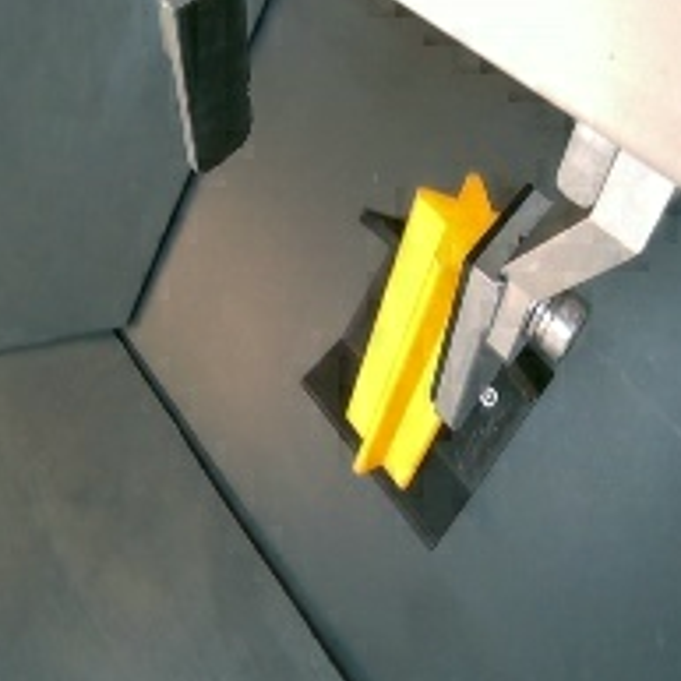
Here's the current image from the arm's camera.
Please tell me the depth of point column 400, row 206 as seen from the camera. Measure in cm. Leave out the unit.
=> 38.1
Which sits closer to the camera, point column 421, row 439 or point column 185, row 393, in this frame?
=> point column 421, row 439
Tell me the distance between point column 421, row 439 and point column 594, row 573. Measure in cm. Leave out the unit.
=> 12.7
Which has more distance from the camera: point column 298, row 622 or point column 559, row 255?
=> point column 298, row 622
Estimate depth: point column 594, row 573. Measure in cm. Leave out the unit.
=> 34.0
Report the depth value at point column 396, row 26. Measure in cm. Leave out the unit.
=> 37.6
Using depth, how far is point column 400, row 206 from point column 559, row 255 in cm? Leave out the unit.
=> 28.6
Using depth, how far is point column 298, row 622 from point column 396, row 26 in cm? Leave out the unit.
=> 33.2
